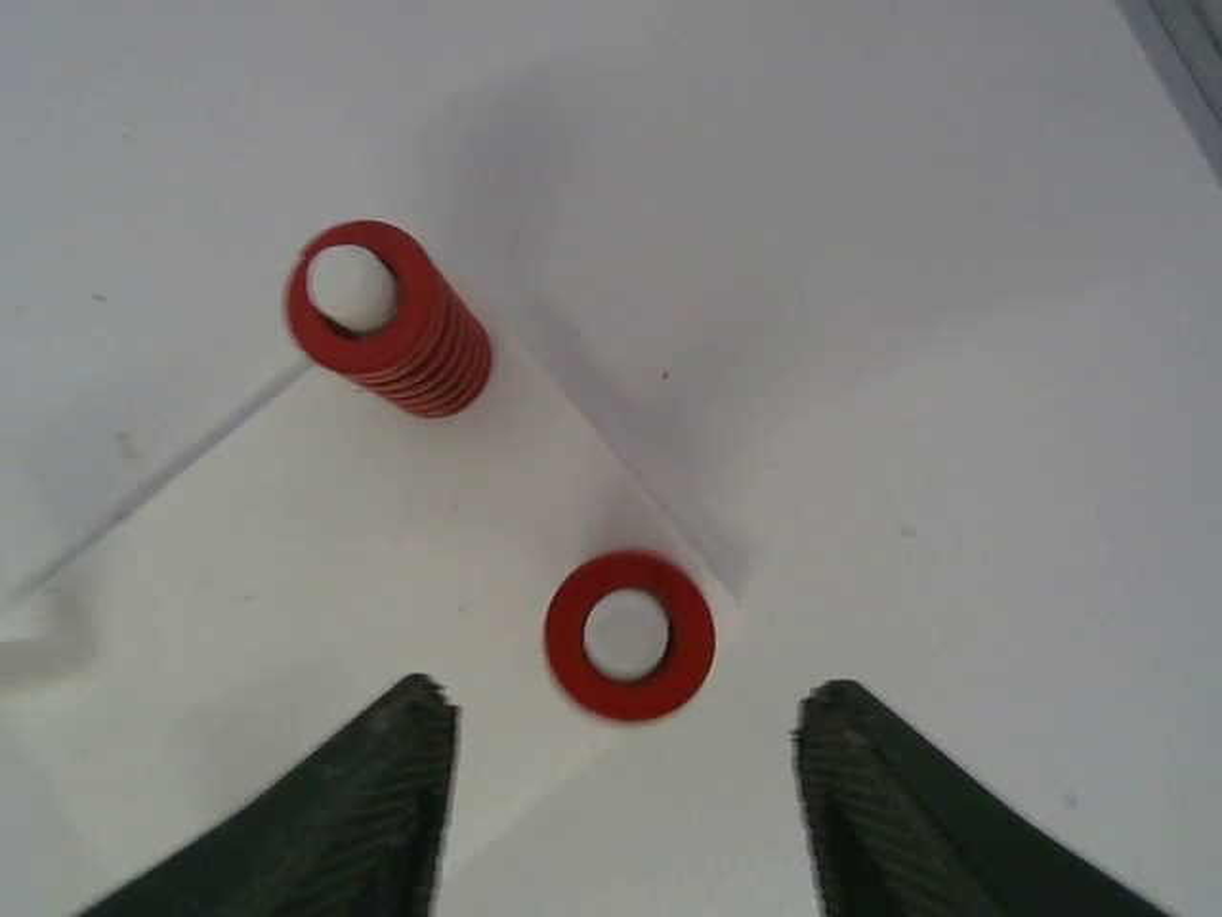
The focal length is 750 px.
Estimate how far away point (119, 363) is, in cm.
21.3
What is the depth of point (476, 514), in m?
0.188
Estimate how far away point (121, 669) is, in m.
0.188
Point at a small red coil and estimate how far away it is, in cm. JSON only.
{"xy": [426, 362], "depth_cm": 15.2}
